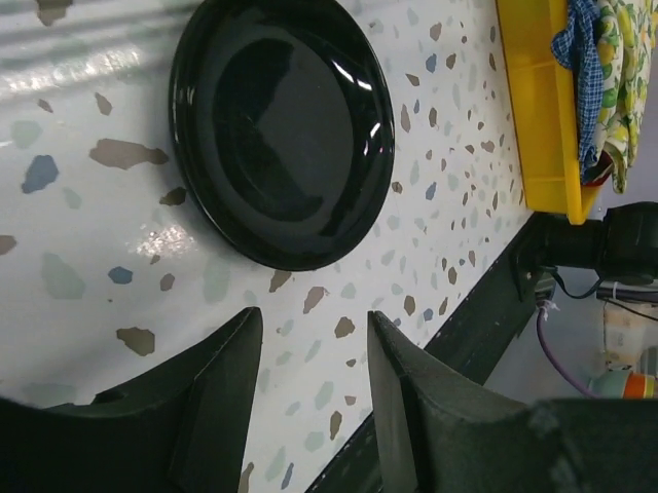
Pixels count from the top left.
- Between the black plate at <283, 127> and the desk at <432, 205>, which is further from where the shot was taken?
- the desk
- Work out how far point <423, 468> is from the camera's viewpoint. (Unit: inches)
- 2.4 in
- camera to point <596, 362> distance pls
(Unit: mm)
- 838 mm
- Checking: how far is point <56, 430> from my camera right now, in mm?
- 41 mm
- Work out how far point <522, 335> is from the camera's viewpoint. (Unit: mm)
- 512 mm
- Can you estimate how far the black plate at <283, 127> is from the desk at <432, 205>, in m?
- 0.168 m
